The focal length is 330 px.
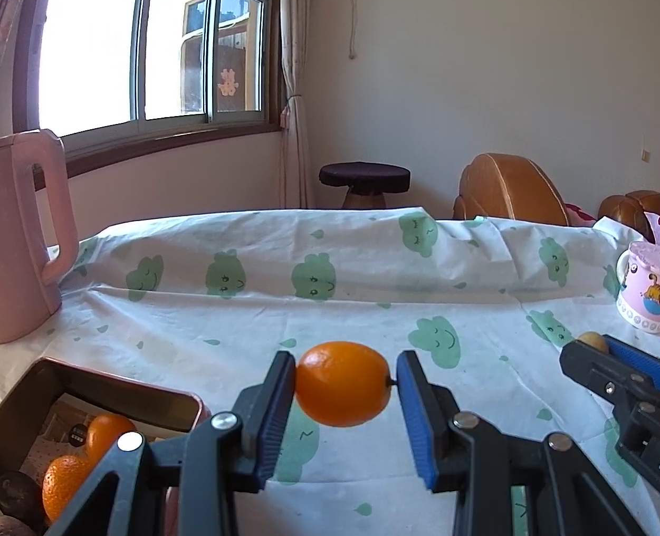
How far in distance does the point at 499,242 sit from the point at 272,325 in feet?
0.87

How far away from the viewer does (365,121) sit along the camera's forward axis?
7.345 feet

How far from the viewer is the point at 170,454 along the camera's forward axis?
66 millimetres

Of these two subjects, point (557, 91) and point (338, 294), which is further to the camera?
point (557, 91)

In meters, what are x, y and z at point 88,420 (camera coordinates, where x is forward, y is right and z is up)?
(0.158, -0.170, -0.103)

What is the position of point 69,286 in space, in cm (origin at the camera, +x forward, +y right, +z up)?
(31.1, -33.2, -2.0)

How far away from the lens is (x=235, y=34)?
162.3 cm

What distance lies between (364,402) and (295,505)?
8.2cm

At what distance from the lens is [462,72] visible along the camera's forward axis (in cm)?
187.7

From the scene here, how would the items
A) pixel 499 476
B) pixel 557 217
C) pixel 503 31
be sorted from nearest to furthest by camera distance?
pixel 499 476, pixel 557 217, pixel 503 31

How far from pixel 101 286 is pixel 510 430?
41.3 centimetres

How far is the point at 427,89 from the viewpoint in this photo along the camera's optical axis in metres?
2.02

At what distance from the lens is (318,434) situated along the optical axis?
172 mm

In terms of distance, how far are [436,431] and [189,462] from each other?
5.9cm

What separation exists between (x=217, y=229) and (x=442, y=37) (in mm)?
2387

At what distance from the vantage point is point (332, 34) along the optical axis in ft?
6.57

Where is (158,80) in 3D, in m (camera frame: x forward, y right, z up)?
(1.183, -0.824, 0.891)

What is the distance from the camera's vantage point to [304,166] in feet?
7.34

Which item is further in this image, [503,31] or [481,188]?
[503,31]

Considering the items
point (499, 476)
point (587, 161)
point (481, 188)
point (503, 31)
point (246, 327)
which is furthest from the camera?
point (587, 161)

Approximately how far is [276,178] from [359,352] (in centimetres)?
224.0

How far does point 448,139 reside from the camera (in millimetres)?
2123

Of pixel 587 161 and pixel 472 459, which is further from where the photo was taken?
pixel 587 161
